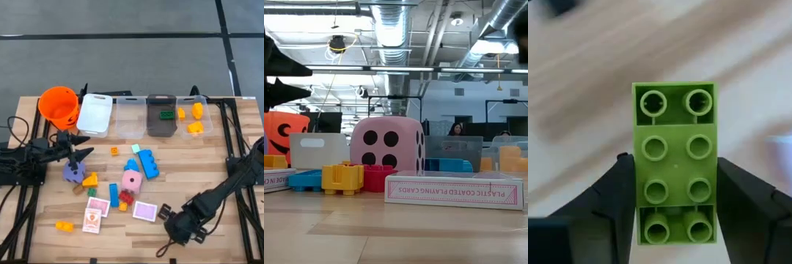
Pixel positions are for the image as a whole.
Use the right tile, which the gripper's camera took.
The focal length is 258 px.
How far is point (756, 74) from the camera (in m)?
0.162
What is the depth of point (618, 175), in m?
0.084
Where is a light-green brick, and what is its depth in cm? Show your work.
Location: (675, 161)
Endpoints: (674, 83), (677, 243)
Span in pixels = sqrt((677 - 674)**2 + (243 - 83)**2) = 160 px
Actual span ~ 6.1 cm
Depth = focal length * actual span / span in pixels = 258 * 6.1 / 160 = 9.8 cm
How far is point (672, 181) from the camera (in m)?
0.095
